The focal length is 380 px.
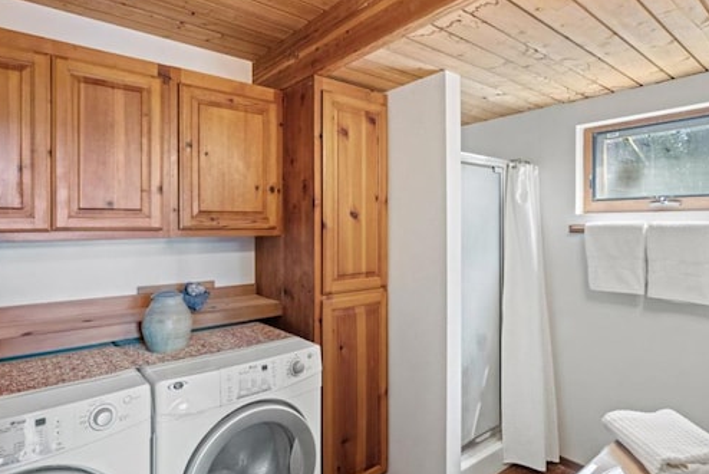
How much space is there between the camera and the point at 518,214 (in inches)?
94.7

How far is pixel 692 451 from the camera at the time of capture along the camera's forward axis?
1.13 metres

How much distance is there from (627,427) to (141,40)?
8.21 feet

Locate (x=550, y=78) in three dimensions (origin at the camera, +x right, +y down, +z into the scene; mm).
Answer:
(1012, -831, 2091)

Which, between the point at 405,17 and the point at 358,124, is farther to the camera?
the point at 358,124

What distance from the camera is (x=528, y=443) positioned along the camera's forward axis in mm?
2342

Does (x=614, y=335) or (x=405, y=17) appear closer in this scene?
(x=405, y=17)

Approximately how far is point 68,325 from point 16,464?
1.90 feet

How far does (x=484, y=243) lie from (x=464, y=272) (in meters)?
0.26

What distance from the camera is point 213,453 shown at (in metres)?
1.29

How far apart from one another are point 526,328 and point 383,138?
1402 mm

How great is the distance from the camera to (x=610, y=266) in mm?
2238

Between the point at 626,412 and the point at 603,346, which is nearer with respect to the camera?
the point at 626,412

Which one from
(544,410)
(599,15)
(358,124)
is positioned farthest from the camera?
(544,410)

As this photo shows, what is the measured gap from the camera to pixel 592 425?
238 cm

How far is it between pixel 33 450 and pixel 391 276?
162cm

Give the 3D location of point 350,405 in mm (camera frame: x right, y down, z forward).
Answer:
(-27, 864, 1978)

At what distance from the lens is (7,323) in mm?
1370

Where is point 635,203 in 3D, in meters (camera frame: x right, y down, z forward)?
(1.56, -0.19, 2.29)

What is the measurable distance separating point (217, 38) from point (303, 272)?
126cm

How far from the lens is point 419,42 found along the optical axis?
1610 millimetres

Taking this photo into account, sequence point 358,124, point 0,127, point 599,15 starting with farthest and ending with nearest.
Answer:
point 358,124, point 599,15, point 0,127

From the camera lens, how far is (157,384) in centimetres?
121
